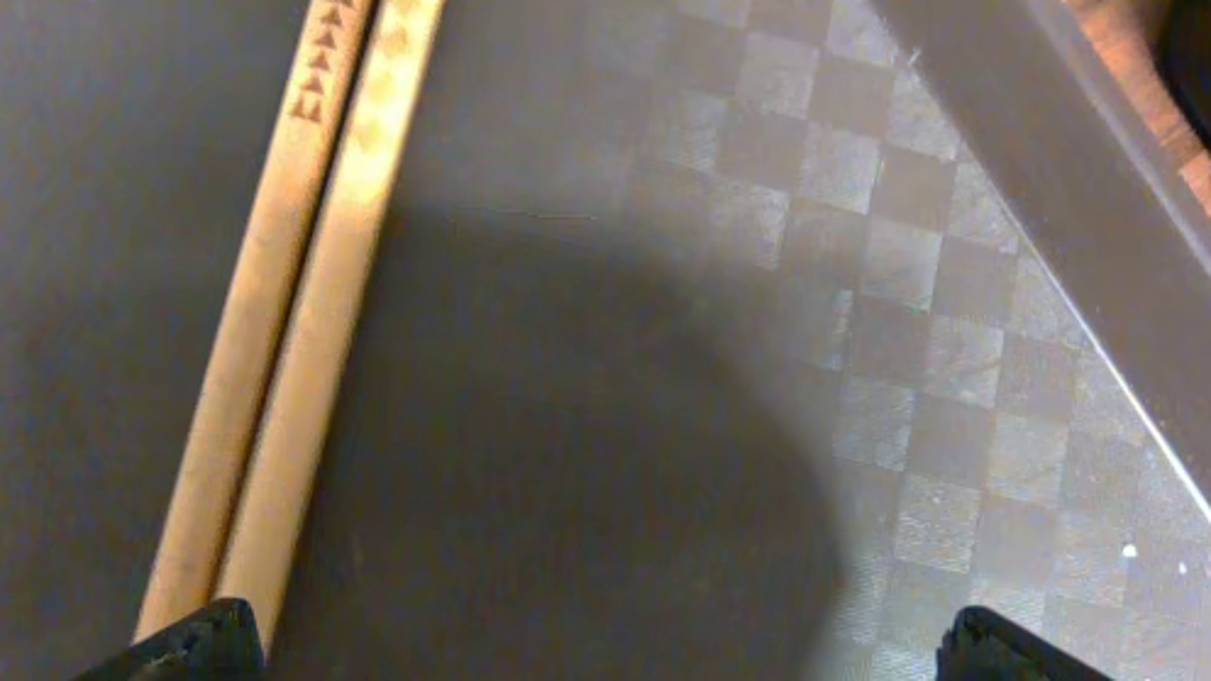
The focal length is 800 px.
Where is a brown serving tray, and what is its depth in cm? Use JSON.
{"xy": [1038, 120], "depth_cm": 12.2}
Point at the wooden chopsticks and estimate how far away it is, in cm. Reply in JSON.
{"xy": [318, 291], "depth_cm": 10.9}
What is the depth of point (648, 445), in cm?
11.6
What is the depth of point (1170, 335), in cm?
11.9
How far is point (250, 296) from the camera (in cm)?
11.0
